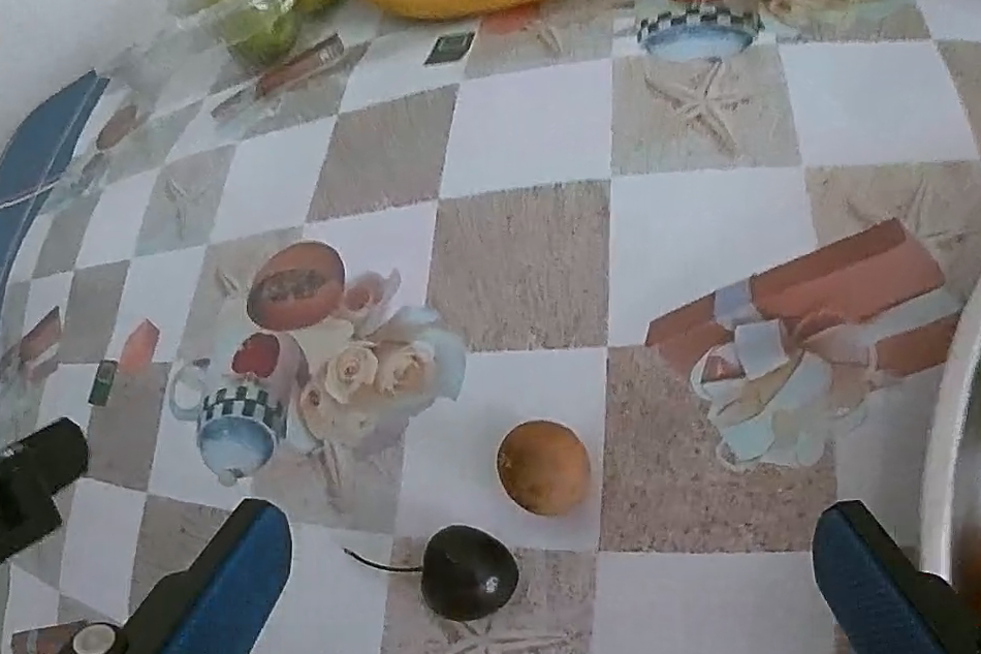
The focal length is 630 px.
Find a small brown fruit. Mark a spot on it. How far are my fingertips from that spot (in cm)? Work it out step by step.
Where the fingertips would meet: at (552, 501), depth ≈ 12.9 cm
Small brown fruit: at (542, 467), depth ≈ 16.2 cm
Ahead = object depth - fingertip depth = 16.2 - 12.9 = 3.3 cm
Right of the fingertips ≈ -0.2 cm
Down from the fingertips ≈ 0.0 cm
Total distance = √(ahead² + right² + down²) = √(3.3² + (-0.2)² + 0.0²) = 3.3 cm
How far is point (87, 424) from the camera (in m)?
0.26
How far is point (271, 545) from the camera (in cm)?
9.7
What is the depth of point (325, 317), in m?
0.23
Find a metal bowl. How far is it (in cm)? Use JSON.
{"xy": [978, 339], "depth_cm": 12.8}
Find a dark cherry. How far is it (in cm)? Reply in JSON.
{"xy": [470, 573], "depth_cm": 16.0}
